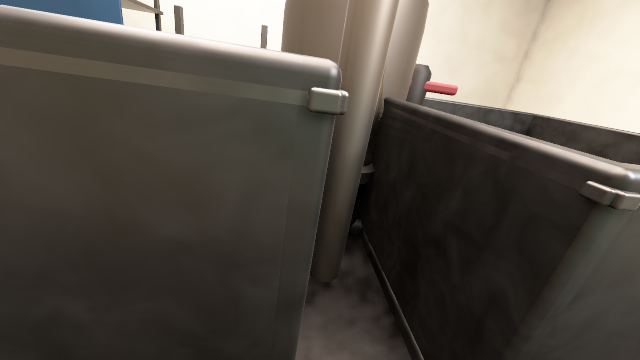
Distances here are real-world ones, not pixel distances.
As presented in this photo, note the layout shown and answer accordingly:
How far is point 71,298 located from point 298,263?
0.544 feet

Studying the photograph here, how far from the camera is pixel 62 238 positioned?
16.9 centimetres

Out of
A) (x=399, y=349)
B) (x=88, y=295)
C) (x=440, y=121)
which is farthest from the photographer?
(x=399, y=349)

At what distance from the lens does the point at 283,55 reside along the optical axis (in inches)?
5.70

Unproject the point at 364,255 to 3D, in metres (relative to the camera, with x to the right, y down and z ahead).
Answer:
(0.118, 0.200, 0.689)

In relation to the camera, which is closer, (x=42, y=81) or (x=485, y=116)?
(x=42, y=81)

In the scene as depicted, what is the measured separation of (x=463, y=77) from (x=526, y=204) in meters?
3.39

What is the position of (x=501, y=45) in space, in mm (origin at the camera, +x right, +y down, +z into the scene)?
(2069, -1533, 2959)

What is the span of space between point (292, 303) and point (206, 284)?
7.0 cm

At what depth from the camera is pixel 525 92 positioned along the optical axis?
3007 mm

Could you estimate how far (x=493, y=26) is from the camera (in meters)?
2.87

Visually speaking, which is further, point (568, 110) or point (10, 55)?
point (568, 110)

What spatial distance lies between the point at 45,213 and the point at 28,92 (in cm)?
7.4

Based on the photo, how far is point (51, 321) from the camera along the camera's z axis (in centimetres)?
19.5

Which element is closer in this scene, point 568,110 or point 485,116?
point 485,116

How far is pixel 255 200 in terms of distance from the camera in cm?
17.4

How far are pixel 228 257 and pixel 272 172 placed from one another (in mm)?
75

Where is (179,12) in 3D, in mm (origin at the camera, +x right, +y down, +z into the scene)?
(-1016, -1212, 1877)

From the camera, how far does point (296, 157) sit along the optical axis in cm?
16.5

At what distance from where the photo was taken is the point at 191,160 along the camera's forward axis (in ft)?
0.52

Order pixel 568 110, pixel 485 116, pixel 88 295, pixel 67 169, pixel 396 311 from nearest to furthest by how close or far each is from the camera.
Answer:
pixel 67 169, pixel 88 295, pixel 396 311, pixel 485 116, pixel 568 110

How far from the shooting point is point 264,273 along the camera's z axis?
0.20 m

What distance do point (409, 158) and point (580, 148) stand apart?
1004mm
